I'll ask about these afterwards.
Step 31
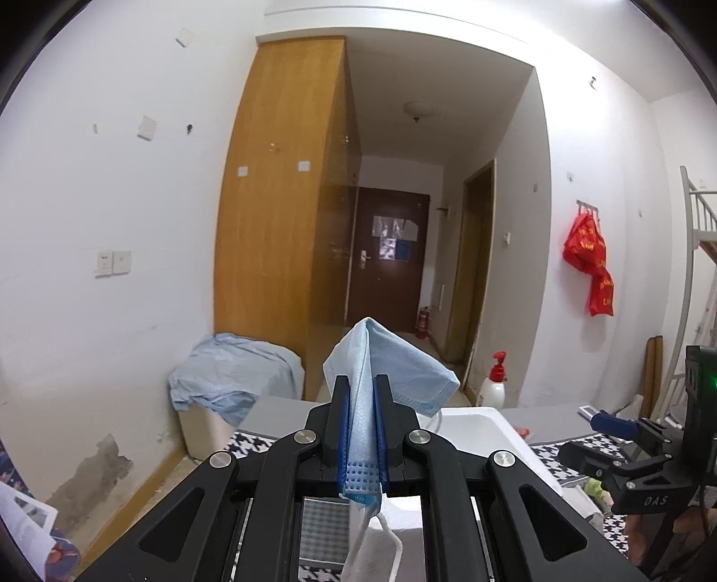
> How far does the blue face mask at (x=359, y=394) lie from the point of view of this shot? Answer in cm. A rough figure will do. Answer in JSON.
{"answer_cm": 11}
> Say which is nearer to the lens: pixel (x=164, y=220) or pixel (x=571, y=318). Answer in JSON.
{"answer": "pixel (x=164, y=220)"}
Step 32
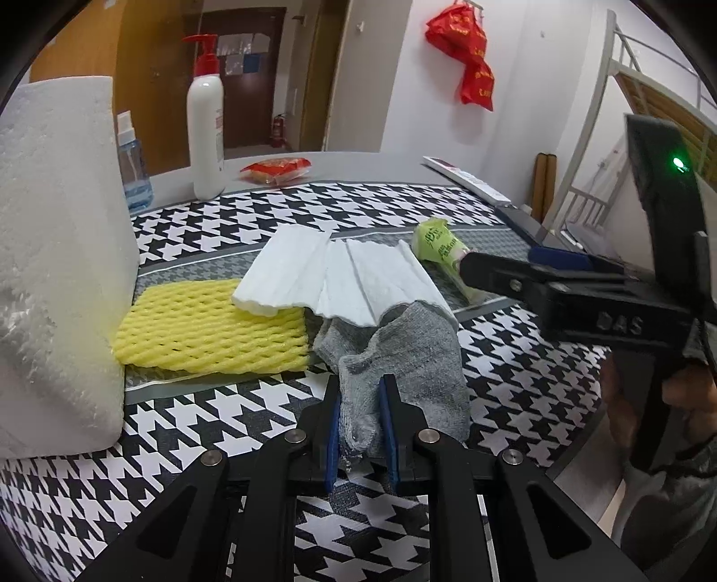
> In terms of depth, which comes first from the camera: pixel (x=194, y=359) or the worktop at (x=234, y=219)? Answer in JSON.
{"answer": "pixel (x=194, y=359)"}
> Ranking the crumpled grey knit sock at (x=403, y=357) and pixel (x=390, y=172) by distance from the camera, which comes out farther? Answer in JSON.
{"answer": "pixel (x=390, y=172)"}
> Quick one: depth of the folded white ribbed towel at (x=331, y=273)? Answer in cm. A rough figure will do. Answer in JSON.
{"answer_cm": 17}
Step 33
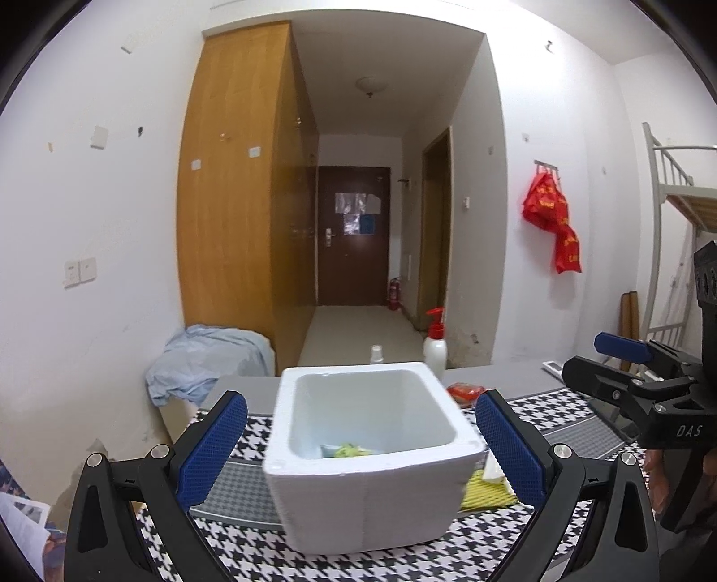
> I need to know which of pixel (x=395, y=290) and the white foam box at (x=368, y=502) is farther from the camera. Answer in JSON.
{"answer": "pixel (x=395, y=290)"}
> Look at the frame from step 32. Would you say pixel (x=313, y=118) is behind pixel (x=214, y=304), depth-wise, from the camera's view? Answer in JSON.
{"answer": true}
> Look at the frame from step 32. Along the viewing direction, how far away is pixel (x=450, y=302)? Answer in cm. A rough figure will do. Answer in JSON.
{"answer_cm": 20}
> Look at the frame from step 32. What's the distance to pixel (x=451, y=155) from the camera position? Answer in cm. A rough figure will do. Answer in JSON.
{"answer_cm": 134}
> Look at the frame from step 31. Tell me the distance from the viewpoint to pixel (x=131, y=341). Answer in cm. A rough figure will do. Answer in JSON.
{"answer_cm": 80}
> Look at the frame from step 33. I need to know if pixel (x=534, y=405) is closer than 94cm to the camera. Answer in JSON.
{"answer": true}
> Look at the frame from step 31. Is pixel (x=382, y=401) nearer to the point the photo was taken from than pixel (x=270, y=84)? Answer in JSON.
{"answer": true}
